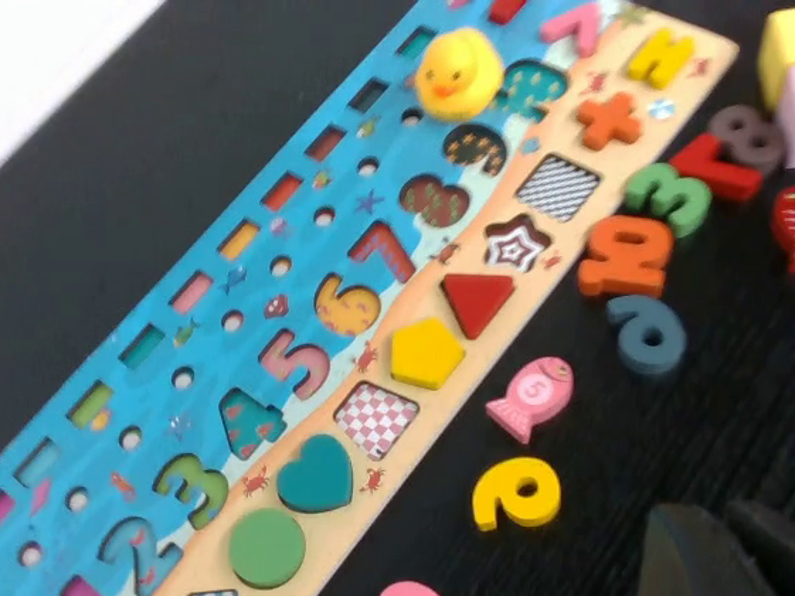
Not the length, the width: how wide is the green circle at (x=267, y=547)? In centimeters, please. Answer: Approx. 4 centimeters
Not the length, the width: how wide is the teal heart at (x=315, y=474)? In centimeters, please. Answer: Approx. 4 centimeters
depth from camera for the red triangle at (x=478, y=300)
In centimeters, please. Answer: Approx. 42 centimeters
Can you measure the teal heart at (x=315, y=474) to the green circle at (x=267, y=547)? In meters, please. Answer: Approx. 0.04 meters
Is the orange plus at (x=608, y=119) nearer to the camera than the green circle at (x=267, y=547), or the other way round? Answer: The green circle
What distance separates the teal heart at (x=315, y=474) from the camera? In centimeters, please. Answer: Approx. 40 centimeters
